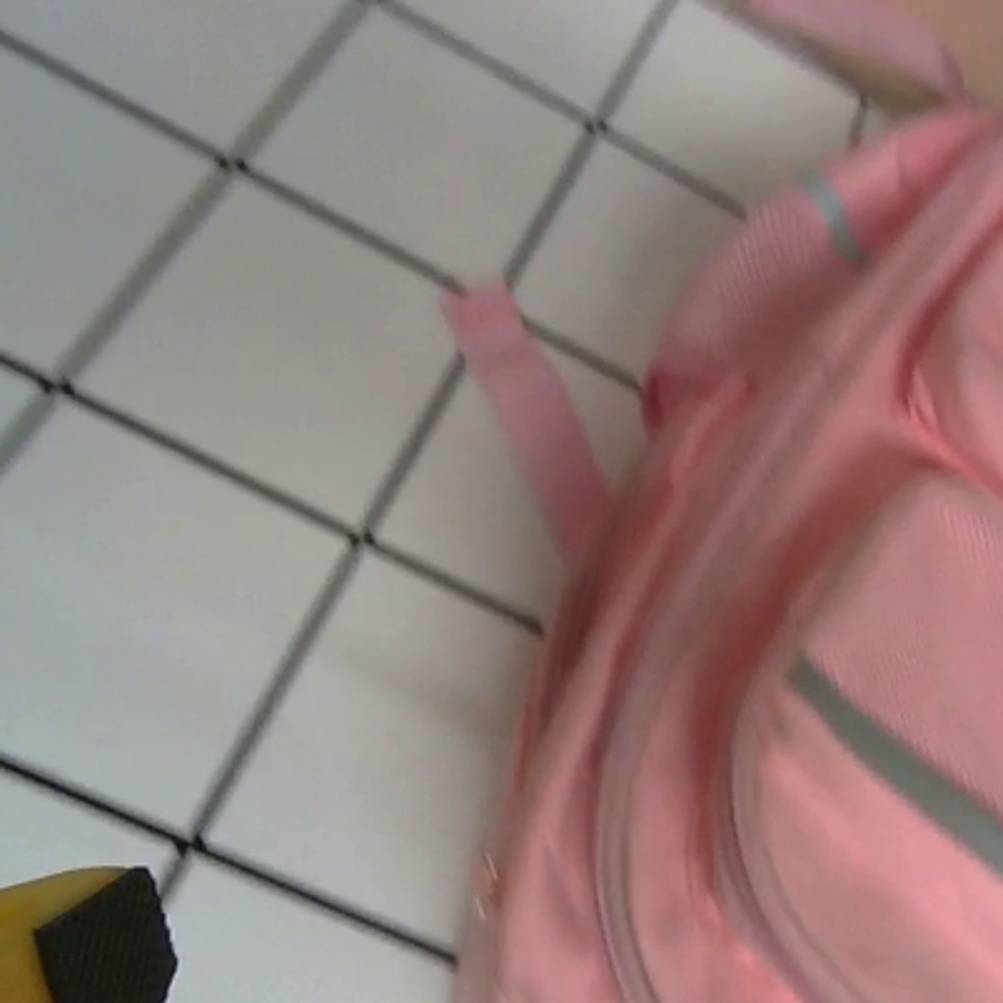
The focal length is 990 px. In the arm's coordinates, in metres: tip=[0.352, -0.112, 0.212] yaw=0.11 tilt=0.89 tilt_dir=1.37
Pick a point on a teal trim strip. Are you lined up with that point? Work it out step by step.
Teal trim strip: pixel (824, 193)
Where the gripper would land if lowered vertically: (373, 929)
Offset right in the picture ≈ 0.122 m
Offset up in the picture ≈ 0.240 m
Picture right, in the arm's axes = (cos(yaw), sin(yaw)) = (cos(0.11), sin(0.11)) = (0.994, 0.110)
Picture up, in the arm's axes = (-sin(yaw), cos(yaw)) = (-0.110, 0.994)
Move = offset right × picture right + offset up × picture up = 0.122 × (0.994, 0.110) + 0.240 × (-0.110, 0.994) = (0.095, 0.252) m
New position = tip + move = (0.352, -0.112) + (0.095, 0.252) = (0.447, 0.140) m
Distance to move = √(0.095² + 0.252²) = 0.269 m
Lined up (within 0.02 m)? 0.269 ≥ 0.02, so no
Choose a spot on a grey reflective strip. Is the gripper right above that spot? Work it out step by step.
Grey reflective strip: pixel (891, 759)
Where the gripper would land if lowered vertically: (373, 929)
Offset right in the picture ≈ 0.099 m
Offset up in the picture ≈ 0.036 m
Picture right, in the arm's axes = (cos(yaw), sin(yaw)) = (cos(0.11), sin(0.11)) = (0.994, 0.110)
Picture up, in the arm's axes = (-sin(yaw), cos(yaw)) = (-0.110, 0.994)
Move = offset right × picture right + offset up × picture up = 0.099 × (0.994, 0.110) + 0.036 × (-0.110, 0.994) = (0.094, 0.047) m
New position = tip + move = (0.352, -0.112) + (0.094, 0.047) = (0.446, -0.065) m
Distance to move = √(0.094² + 0.047²) = 0.105 m
Lined up (within 0.02 m)? 0.105 ≥ 0.02, so no
